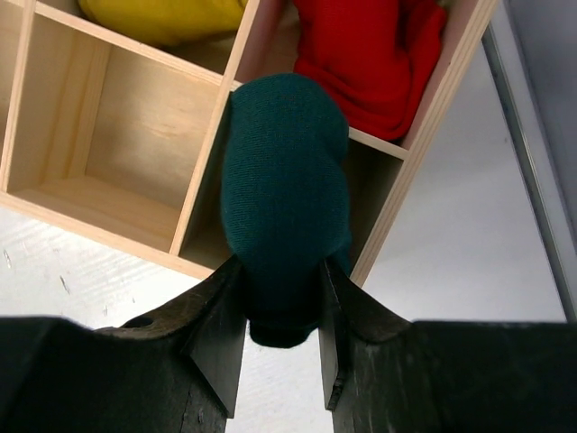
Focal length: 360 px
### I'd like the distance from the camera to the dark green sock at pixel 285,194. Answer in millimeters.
119 millimeters

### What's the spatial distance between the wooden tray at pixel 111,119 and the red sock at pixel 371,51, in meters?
0.137 meters

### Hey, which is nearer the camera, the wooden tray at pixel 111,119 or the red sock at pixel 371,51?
The red sock

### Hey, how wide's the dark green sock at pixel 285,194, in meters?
0.045 meters

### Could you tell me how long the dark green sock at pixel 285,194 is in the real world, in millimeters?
98 millimeters

